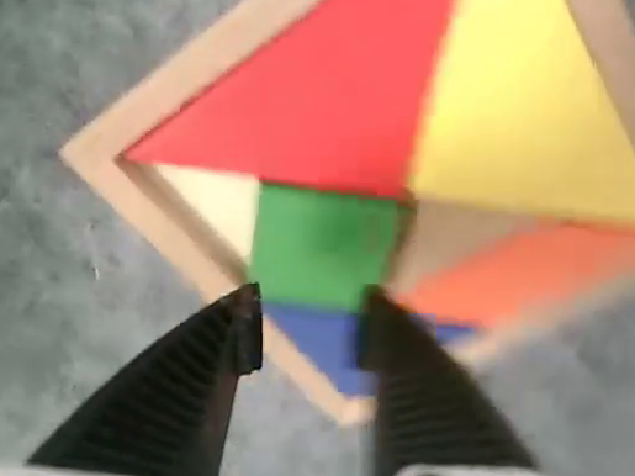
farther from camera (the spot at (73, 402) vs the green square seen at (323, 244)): spot at (73, 402)
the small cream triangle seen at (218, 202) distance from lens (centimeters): 15.1
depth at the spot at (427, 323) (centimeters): 16.5
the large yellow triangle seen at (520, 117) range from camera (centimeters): 13.2
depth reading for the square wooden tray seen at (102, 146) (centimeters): 13.7
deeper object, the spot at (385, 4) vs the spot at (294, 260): spot at (294, 260)
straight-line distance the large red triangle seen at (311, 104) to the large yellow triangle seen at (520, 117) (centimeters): 5.0
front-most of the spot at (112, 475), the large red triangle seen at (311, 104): spot at (112, 475)
